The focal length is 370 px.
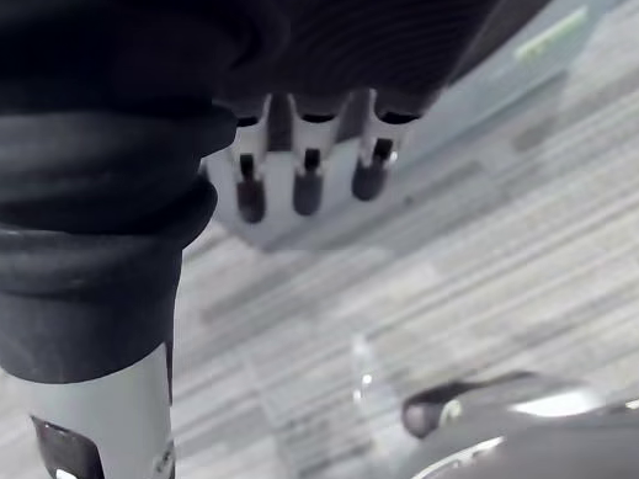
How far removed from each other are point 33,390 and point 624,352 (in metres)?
0.659

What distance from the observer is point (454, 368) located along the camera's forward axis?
55.8 centimetres

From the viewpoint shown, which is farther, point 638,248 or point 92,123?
point 638,248

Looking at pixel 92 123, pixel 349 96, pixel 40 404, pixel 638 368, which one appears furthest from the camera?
pixel 638 368

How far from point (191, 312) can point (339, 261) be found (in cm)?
27.7

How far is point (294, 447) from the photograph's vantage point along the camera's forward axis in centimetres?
57.9

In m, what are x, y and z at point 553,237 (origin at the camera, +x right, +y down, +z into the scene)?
(0.328, -0.003, 0.569)

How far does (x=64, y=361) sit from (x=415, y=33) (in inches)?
3.46

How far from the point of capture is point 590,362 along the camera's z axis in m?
0.535

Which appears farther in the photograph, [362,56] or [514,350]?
[514,350]

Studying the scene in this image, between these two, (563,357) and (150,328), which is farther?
(563,357)

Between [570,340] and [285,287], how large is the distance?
0.407 meters

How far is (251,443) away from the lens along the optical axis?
0.590 meters

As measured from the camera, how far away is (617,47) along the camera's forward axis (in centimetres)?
60.5

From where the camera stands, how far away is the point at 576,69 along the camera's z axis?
60.7 cm

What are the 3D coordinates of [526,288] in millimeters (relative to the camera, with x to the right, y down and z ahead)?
(289, 70, 562)

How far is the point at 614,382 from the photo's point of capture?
527mm

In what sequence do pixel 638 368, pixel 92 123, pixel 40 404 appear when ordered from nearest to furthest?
pixel 92 123 < pixel 40 404 < pixel 638 368

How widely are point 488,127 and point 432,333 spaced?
32.7cm

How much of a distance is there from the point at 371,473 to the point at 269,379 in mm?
199

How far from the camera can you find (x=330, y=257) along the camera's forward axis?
0.616m

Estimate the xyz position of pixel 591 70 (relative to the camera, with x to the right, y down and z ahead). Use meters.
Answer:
(0.402, -0.251, 0.605)

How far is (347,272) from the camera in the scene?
608 millimetres
